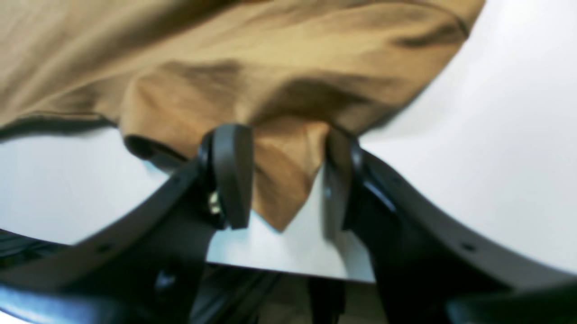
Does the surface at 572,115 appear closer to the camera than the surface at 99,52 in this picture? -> yes
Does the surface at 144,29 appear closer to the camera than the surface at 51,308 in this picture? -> no
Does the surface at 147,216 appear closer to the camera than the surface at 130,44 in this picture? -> yes
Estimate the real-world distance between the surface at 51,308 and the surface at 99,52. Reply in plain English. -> I'd say 14.4 centimeters.
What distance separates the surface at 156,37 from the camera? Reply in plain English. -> 12.8 centimeters, roughly.
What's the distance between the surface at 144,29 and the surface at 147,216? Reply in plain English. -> About 11.4 centimeters, straight-line.
